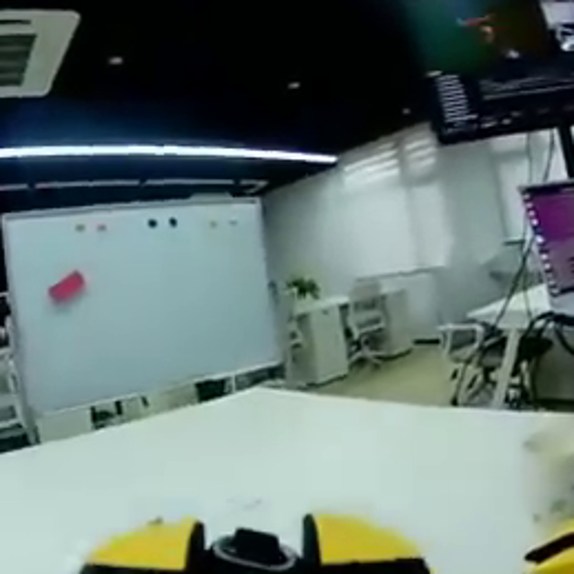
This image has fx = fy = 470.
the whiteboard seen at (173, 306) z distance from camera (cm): 147
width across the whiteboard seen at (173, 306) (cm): 58
